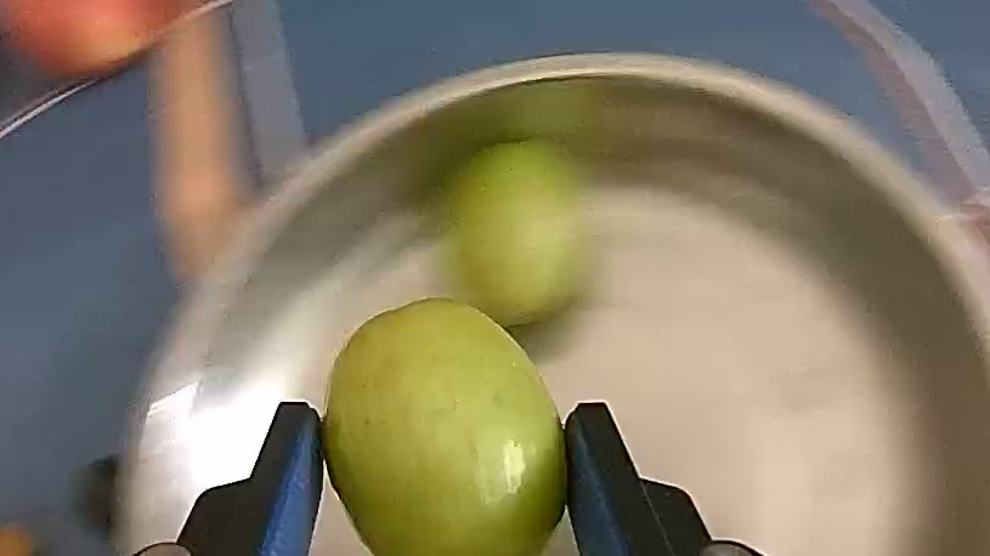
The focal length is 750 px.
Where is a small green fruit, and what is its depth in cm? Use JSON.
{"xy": [441, 425], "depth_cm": 10.7}
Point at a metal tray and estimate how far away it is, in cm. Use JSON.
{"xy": [799, 342], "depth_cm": 18.6}
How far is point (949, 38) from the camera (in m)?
0.206
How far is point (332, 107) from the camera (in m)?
0.258
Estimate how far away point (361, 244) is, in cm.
22.6
